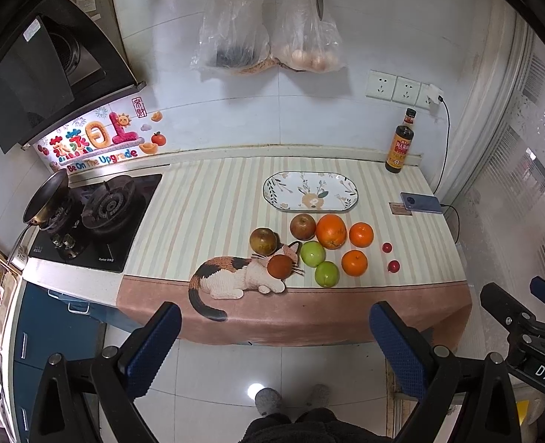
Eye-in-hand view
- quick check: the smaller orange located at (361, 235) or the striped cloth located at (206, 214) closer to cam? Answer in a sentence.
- Comparing the smaller orange located at (361, 235) and the striped cloth located at (206, 214), the smaller distance from the camera belongs to the smaller orange.
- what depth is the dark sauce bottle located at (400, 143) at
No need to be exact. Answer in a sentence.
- In camera coordinates, the dark sauce bottle located at (400, 143) has a depth of 637 mm.
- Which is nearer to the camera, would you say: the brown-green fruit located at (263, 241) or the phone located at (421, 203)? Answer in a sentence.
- Of the phone located at (421, 203) and the brown-green fruit located at (263, 241), the one nearer the lens is the brown-green fruit.
